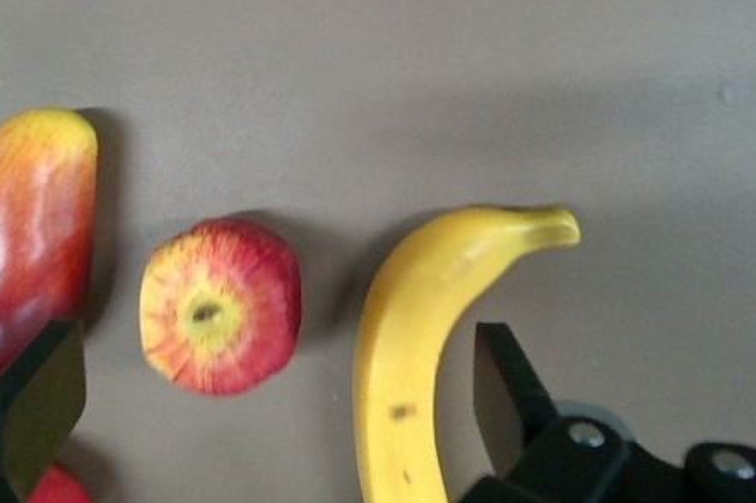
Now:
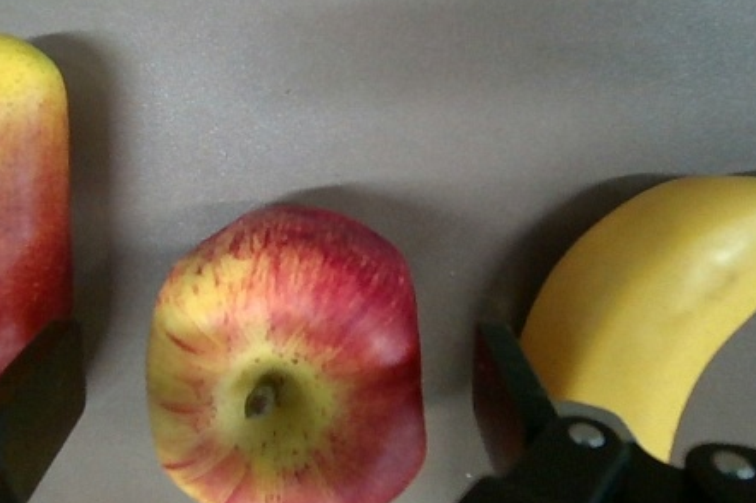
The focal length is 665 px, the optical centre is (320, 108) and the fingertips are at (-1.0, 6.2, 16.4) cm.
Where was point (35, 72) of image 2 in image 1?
[82, 132]
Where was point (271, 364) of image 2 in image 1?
[208, 294]
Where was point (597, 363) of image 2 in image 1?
[394, 308]
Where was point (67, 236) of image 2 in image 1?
[91, 231]
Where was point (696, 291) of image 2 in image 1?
[452, 271]
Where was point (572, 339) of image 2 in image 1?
[384, 295]
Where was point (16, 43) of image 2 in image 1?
[71, 114]
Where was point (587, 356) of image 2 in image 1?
[390, 304]
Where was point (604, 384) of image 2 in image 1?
[398, 319]
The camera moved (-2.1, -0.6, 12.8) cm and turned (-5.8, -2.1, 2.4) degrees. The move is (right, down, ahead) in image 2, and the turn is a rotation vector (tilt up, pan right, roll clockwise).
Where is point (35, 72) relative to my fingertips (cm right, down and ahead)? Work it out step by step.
Same point in image 1: (82, 132)
Lens distortion: small
With the camera's turn undone = (82, 132) rotated by (5.8, 2.1, -2.4) degrees = (109, 74)
Shift in x = 109 − 35 = 74 px
Pixels from centre = 109 − 320 = -211 px
Depth = (focal length × move right − pixels from centre × move ahead) ÷ shift = (665 × (-2.1) − (-211) × 12.8) ÷ 74 = (-1396.5 − (-2700.8)) ÷ 74 = 1304.3 ÷ 74 = 17.6 cm
Right of the camera = (x − centre x) × depth ÷ focal length = (35 − 320) × 17.6 ÷ 665 = -7.5 cm
Down from the camera = (y − centre y) × depth ÷ focal length = (72 − 108) × 17.6 ÷ 665 = -1.0 cm
From the fingertips = (right, down, depth) − fingertips = (-7.5, -1.0, 17.6) − (-1.0, 6.2, 16.4) = (-6.5, -7.2, 1.2) cm
Would the fingertips close on that exact spot? no
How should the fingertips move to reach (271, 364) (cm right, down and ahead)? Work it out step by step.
Same point in image 1: (208, 294)
Lens distortion: small
With the camera's turn undone = (208, 294) rotated by (5.8, 2.1, -2.4) degrees = (241, 226)
Shift in y = 226 − 364 = -138 px
Pixels from centre = 226 − 108 = 118 px
Depth = (focal length × move down − pixels from centre × move ahead) ÷ shift = (665 × (-0.6) − 118 × 12.8) ÷ (-138) = (-399 − 1510.4) ÷ (-138) = -1909.4 ÷ (-138) = 13.8 cm
Right of the camera = (x − centre x) × depth ÷ focal length = (271 − 320) × 13.8 ÷ 665 = -1.0 cm
Down from the camera = (y − centre y) × depth ÷ focal length = (364 − 108) × 13.8 ÷ 665 = 5.3 cm
From the fingertips = (right, down, depth) − fingertips = (-1.0, 5.3, 13.8) − (-1.0, 6.2, 16.4) = (0.0, -0.9, -2.6) cm
Would the fingertips close on that exact spot? maybe
